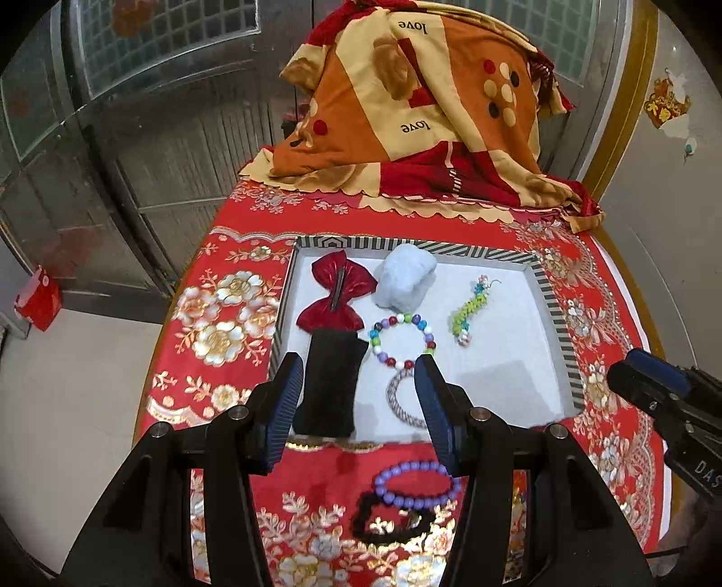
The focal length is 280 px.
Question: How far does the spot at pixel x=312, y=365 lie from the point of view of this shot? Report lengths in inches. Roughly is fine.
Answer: About 9 in.

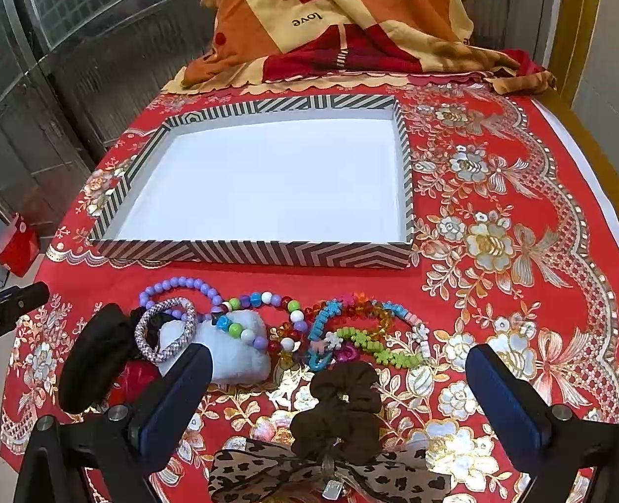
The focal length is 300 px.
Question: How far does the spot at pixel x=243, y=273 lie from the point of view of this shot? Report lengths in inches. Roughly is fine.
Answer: About 10 in.

